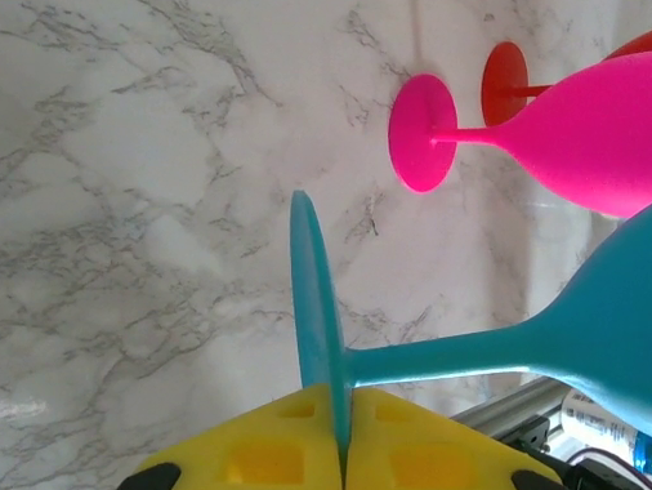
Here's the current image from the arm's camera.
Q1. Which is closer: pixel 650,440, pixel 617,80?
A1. pixel 617,80

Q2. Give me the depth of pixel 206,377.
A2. 0.237 metres

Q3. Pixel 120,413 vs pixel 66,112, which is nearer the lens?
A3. pixel 66,112

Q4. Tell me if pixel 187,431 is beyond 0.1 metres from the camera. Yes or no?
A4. yes

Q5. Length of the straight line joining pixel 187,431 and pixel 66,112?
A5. 0.146 metres

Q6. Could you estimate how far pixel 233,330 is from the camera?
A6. 0.244 metres

